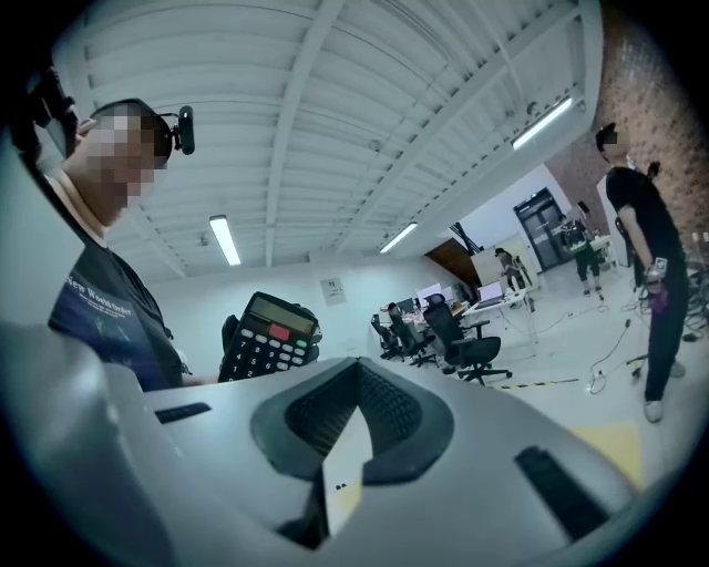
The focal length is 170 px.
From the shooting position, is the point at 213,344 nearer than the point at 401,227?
Yes

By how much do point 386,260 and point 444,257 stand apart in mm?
2686

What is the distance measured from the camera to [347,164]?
1823 millimetres

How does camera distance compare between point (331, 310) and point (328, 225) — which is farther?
point (331, 310)

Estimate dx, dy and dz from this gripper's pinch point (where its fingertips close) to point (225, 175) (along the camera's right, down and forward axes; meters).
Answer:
(-1.390, -1.193, 1.257)

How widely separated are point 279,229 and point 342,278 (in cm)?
181.8

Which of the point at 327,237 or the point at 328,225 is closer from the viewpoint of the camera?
the point at 328,225

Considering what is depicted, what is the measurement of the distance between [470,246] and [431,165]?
464.4 centimetres

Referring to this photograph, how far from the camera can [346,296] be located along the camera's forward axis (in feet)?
12.500

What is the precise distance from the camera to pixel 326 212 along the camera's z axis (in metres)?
2.643

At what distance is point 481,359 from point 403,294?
3.415 metres

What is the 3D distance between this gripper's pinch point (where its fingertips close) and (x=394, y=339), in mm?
3584

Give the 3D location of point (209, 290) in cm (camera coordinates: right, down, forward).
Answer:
(-283.2, 18.7, 267.7)

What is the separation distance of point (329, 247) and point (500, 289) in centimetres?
344.2

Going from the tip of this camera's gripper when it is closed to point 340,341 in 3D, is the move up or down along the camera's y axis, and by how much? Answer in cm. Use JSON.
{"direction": "down", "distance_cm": 121.3}

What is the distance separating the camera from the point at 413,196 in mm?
2886

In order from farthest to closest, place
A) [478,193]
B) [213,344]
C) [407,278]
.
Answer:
1. [407,278]
2. [478,193]
3. [213,344]

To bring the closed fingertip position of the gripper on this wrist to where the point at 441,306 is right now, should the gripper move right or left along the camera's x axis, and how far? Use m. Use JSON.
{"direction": "right", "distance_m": 1.046}

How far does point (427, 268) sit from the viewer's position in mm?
5609

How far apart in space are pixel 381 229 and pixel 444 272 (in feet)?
12.609

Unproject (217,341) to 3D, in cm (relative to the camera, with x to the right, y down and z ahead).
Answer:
(-249.5, 110.1, 245.3)

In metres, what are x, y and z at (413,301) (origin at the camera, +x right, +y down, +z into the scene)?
(1.417, 0.500, 3.914)

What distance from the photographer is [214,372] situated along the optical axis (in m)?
2.248

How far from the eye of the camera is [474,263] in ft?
16.322

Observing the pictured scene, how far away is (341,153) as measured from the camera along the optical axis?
164.6cm

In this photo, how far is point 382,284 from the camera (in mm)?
4426

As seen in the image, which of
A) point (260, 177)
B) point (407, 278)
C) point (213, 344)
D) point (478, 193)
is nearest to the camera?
point (260, 177)
